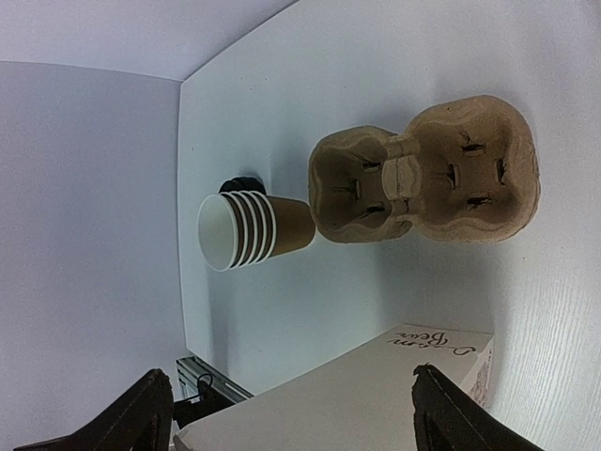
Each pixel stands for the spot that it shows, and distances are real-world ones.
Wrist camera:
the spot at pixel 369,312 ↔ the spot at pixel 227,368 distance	40.8cm
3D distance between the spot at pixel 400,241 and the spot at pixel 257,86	36.3cm
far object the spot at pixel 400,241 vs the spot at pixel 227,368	the spot at pixel 227,368
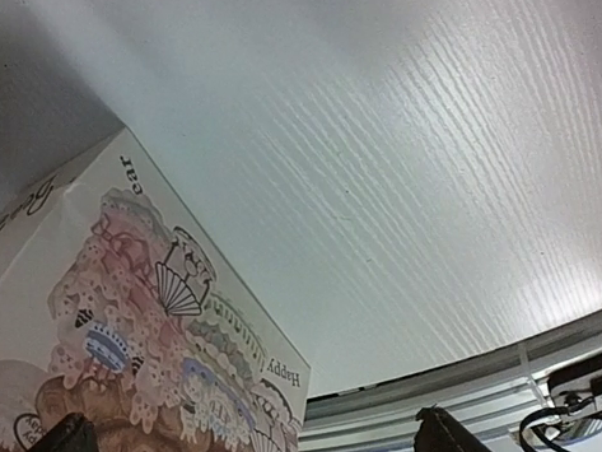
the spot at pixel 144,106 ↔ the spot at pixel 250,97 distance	5.1cm
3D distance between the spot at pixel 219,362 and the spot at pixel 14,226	11.5cm
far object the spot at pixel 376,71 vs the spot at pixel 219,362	the spot at pixel 219,362
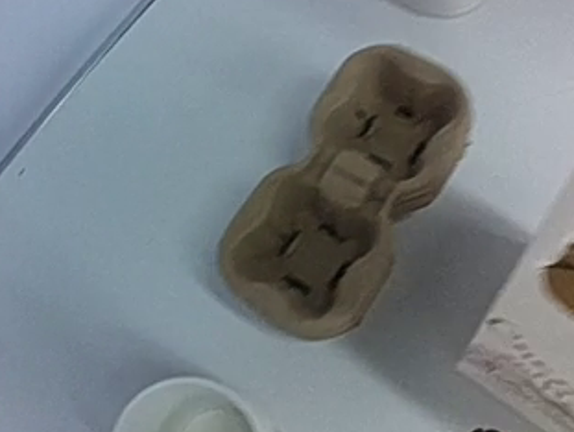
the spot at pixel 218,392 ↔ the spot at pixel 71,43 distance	42.7cm
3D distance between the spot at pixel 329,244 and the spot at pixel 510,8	29.2cm
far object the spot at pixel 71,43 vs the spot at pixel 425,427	the spot at pixel 71,43
